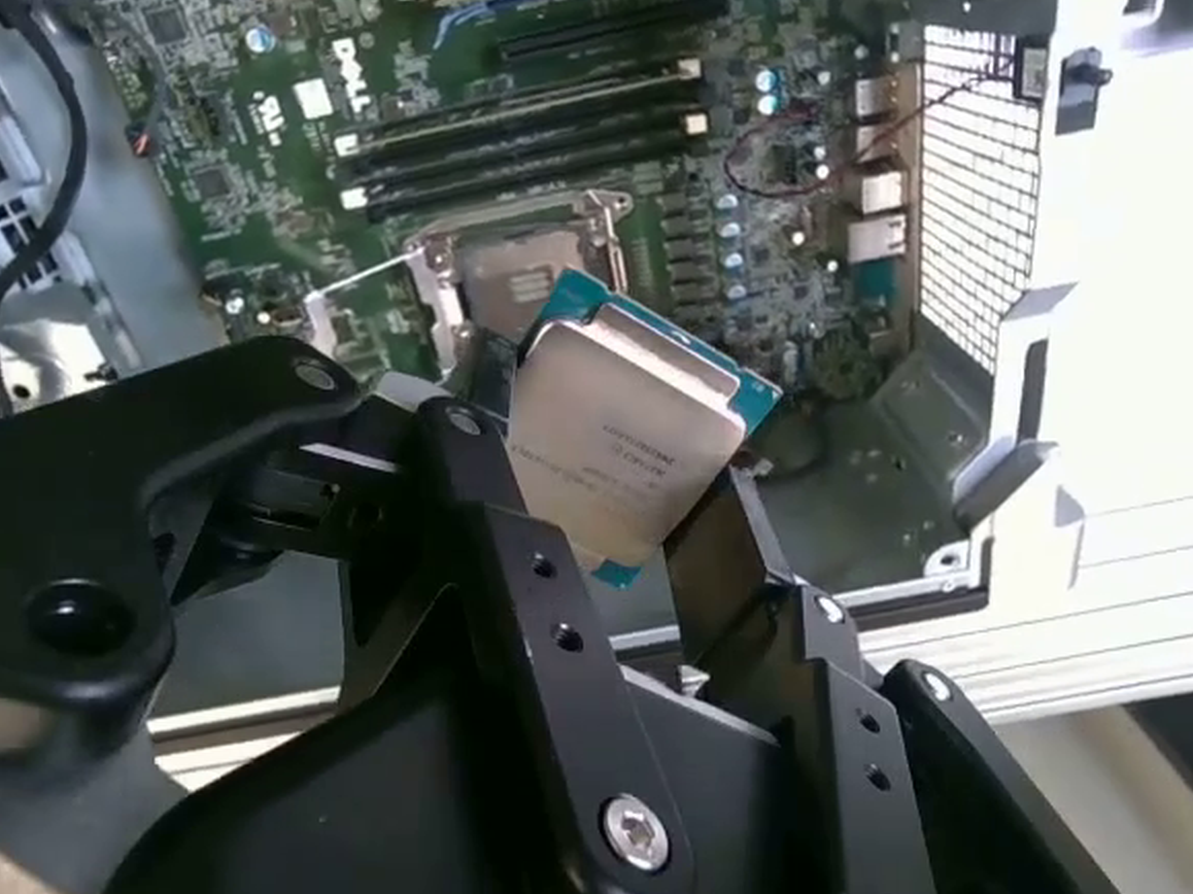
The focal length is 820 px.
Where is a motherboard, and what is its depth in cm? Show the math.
Position in the image: (388, 153)
Edge pixels: (165, 186), (903, 186)
Span in the image = 903 - 165 = 738 px
True span ≈ 30.8 cm
Depth = focal length × true span / span in the image = 820 × 30.8 / 738 = 34.2 cm
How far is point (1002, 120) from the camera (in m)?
0.237
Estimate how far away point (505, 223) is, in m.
0.358
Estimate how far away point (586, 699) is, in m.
0.073
